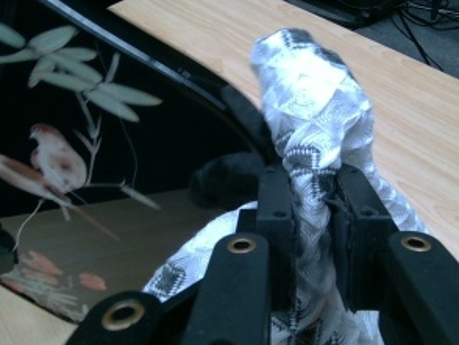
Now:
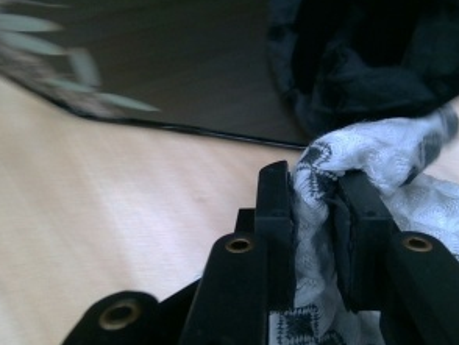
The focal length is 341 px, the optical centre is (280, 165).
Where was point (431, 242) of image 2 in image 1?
on the gripper
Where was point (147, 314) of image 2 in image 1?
on the gripper
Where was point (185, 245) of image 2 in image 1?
out of view
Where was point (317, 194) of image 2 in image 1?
moved
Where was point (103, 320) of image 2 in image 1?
on the gripper
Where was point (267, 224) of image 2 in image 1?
on the gripper
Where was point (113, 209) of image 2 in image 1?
out of view
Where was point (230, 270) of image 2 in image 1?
on the gripper
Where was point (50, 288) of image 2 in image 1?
out of view
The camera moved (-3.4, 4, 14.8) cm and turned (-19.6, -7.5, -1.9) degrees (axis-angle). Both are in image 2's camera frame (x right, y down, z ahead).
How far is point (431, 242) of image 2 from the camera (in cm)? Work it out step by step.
In image 1: it moves with the camera, so can't triangulate
Depth by eye ≈ 6.7 cm
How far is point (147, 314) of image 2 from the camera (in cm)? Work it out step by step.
In image 1: it moves with the camera, so can't triangulate
Depth by eye ≈ 5.4 cm
